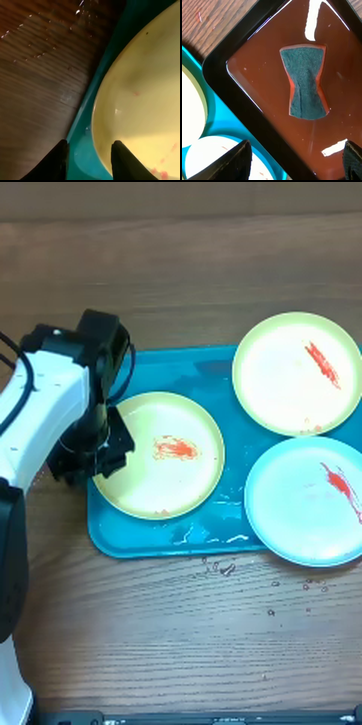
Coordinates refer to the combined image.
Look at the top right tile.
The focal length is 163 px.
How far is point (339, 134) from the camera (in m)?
0.236
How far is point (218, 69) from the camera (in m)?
0.230
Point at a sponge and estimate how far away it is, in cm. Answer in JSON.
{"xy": [307, 82], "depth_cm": 19.0}
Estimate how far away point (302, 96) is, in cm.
19.6
